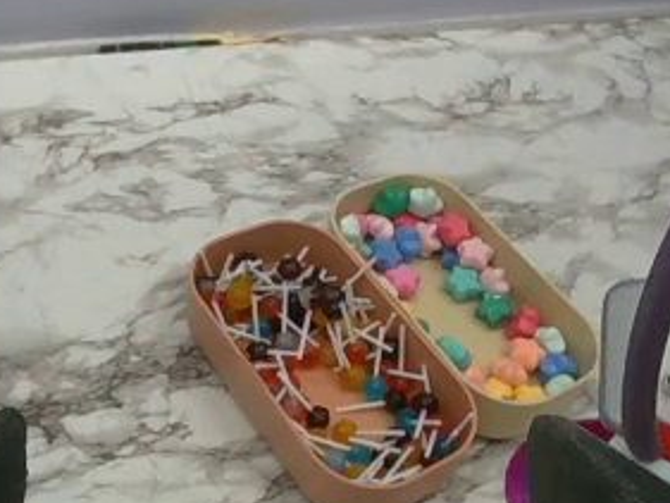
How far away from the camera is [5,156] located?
0.64m

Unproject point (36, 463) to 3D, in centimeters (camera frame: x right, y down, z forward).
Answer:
(-15.6, 11.1, 47.8)

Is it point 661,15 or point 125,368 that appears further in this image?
point 661,15

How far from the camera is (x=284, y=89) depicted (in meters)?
0.75

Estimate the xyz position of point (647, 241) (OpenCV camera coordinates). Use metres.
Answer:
(0.231, -0.006, 0.698)

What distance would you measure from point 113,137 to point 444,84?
28.5 cm

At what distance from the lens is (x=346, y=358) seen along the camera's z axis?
0.54 metres

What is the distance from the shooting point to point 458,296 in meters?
0.60

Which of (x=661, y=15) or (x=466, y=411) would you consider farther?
(x=661, y=15)

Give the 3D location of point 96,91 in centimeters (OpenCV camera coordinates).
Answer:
(-17.8, -11.8, 70.2)

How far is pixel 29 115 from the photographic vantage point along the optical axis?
2.199 ft

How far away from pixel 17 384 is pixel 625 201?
46.9 cm

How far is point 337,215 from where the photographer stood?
60.2 cm

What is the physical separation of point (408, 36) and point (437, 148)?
0.502 ft

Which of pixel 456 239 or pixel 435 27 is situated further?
pixel 435 27

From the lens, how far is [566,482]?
0.13m

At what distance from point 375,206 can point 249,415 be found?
0.19 metres

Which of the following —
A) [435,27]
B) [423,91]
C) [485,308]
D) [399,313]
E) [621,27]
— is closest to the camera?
[399,313]

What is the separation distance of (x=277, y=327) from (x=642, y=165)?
1.232 feet

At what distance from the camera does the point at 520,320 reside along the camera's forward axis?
587 millimetres

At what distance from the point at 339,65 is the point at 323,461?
0.40m

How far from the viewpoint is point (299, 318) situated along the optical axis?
1.803ft

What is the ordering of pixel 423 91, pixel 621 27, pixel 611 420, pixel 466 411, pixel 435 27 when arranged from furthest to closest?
pixel 621 27, pixel 435 27, pixel 423 91, pixel 466 411, pixel 611 420
